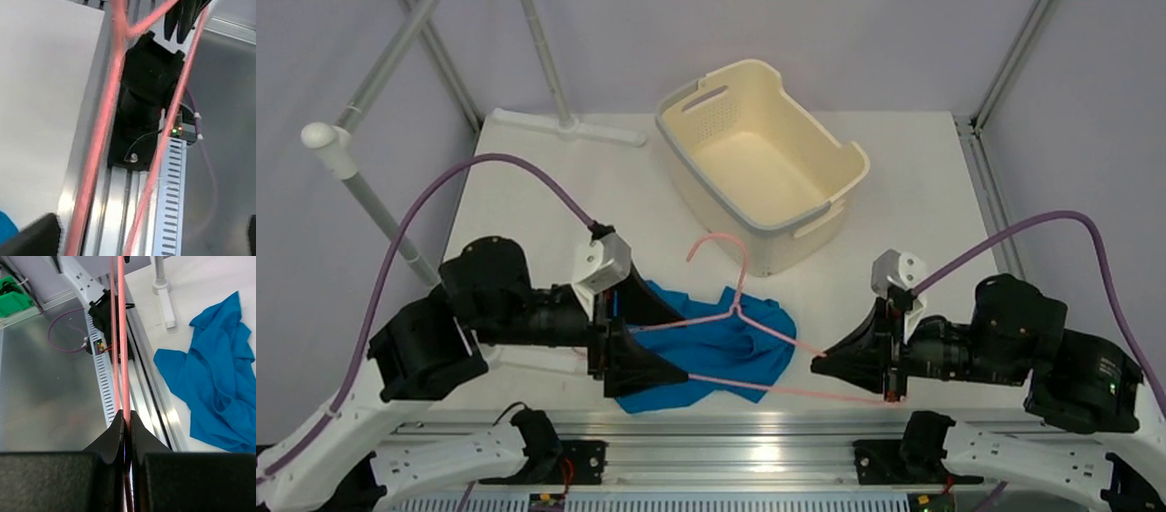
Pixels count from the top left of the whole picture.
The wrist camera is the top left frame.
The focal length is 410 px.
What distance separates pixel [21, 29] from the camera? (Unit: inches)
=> about 28.2 inches
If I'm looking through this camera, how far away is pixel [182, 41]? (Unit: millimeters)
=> about 255 millimeters
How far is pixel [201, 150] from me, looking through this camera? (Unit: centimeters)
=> about 65.2 centimeters
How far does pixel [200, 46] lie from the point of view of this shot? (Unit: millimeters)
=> about 793 millimeters
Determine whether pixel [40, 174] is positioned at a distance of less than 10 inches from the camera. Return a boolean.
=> false
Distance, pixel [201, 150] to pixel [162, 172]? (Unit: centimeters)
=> about 8.5 centimeters
